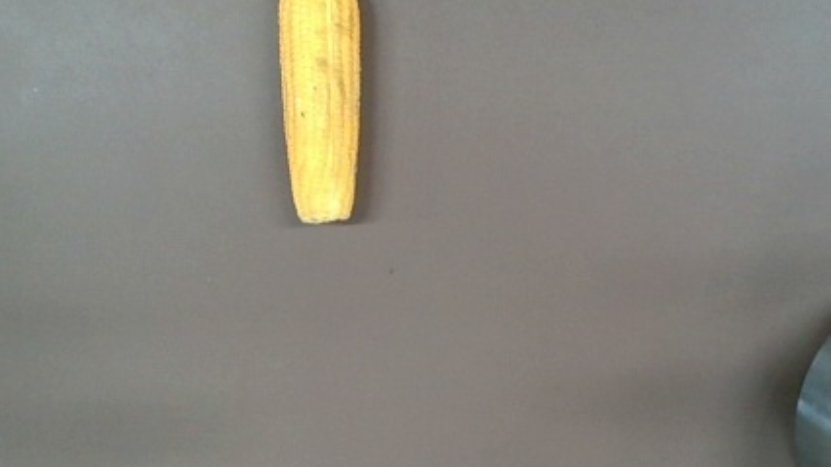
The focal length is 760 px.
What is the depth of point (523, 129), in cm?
52.7
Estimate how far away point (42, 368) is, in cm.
57.2
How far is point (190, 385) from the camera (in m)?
0.57
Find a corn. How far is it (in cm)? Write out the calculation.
Location: (321, 75)
Edges: (284, 98), (358, 98)
Size in the image = 358 - 284 = 74 px
Real size: about 4.7 cm
Depth = focal length * real size / size in the image = 760 * 4.7 / 74 = 48.3 cm
